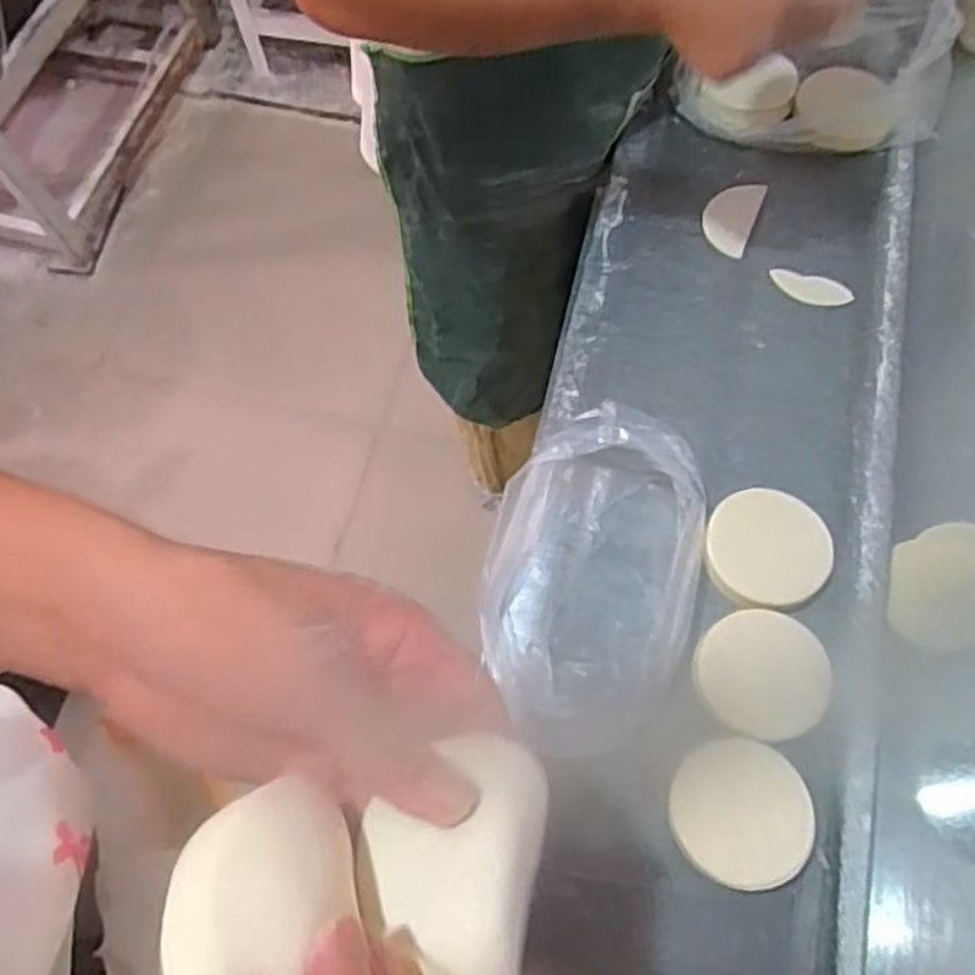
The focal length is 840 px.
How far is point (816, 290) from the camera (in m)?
0.705
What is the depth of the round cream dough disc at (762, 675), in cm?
57.2
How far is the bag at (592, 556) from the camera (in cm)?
58.5
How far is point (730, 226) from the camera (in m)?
0.745
